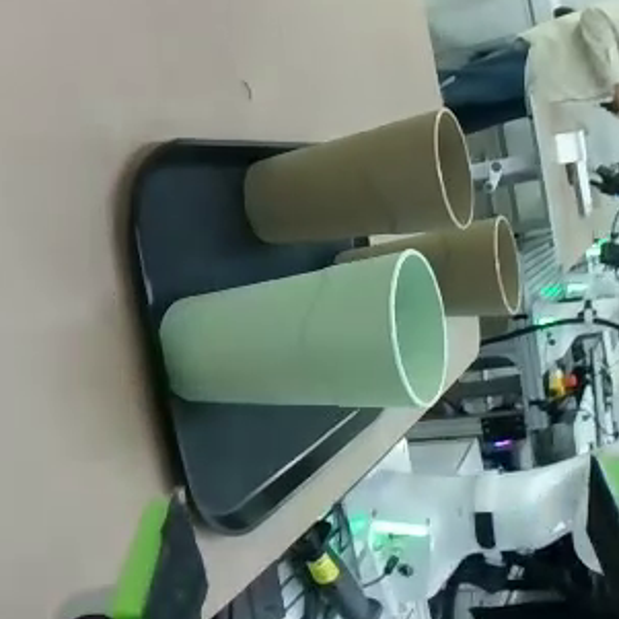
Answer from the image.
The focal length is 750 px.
Physically, the mint cup seen at (348,332) is about 17 cm in length.
To fit around the mint cup seen at (348,332), the fingers should spread 7 cm.
